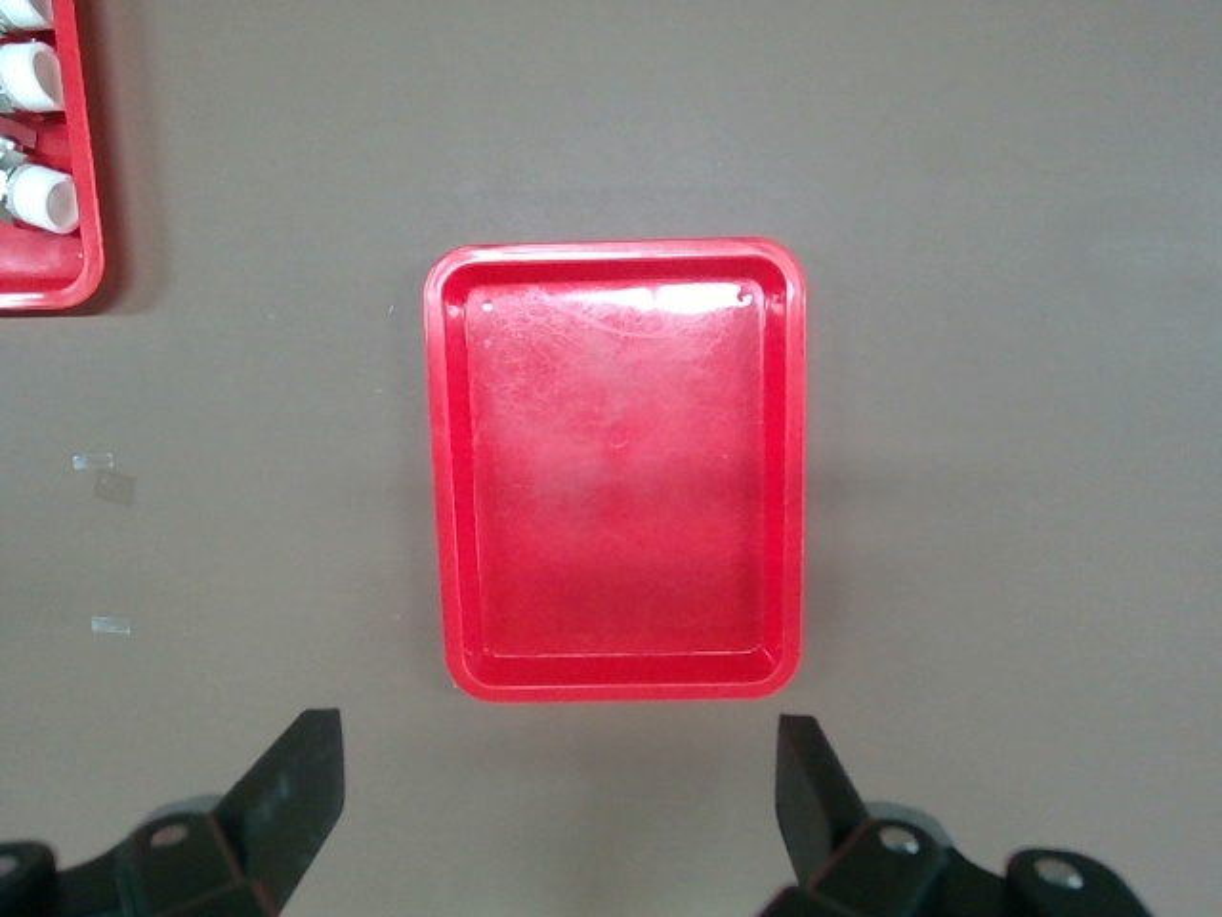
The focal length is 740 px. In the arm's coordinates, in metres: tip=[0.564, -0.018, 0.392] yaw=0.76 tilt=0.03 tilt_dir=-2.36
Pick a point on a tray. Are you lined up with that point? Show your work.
Tray: pixel (617, 383)
Going straight down, the gripper lands at: (611, 480)
Offset right in the image ≈ 0.005 m
Offset up in the image ≈ 0.071 m
Image right, in the arm's axes = (cos(yaw), sin(yaw)) = (cos(0.76), sin(0.76)) = (0.725, 0.689)
Image up, in the arm's axes = (-sin(yaw), cos(yaw)) = (-0.689, 0.725)
Move = offset right · image right + offset up · image up = 0.005 · (0.725, 0.689) + 0.071 · (-0.689, 0.725) = (-0.045, 0.055) m
Target = tip + move = (0.564, -0.018) + (-0.045, 0.055) = (0.519, 0.037) m
Distance to move = √((-0.045)² + 0.055²) = 0.071 m
Lined up (within 0.02 m)? 0.071 ≥ 0.02, so no
